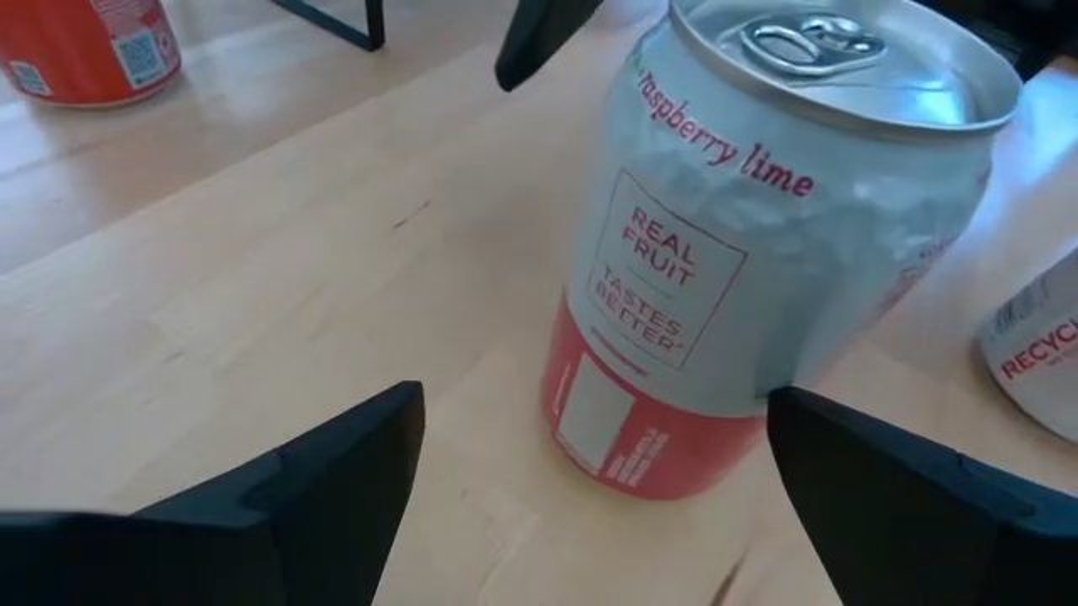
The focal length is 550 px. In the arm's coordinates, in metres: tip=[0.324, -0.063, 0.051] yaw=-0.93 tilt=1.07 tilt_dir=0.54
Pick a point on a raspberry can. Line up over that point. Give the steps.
Raspberry can: at (758, 253)
Going straight down, the gripper lands at: (543, 511)
Offset right in the image ≈ 0.015 m
Offset up in the image ≈ 0.003 m
Image right, in the arm's axes = (cos(yaw), sin(yaw)) = (cos(-0.93), sin(-0.93)) = (0.598, -0.802)
Image up, in the arm's axes = (-sin(yaw), cos(yaw)) = (0.802, 0.598)
Move = offset right × image right + offset up × image up = 0.015 × (0.598, -0.802) + 0.003 × (0.802, 0.598) = (0.011, -0.010) m
New position = tip + move = (0.324, -0.063) + (0.011, -0.010) = (0.335, -0.073) m
Distance to move = √(0.011² + (-0.010)²) = 0.015 m
Lined up before moving (within 0.02 m)? 0.015 < 0.02, so yes
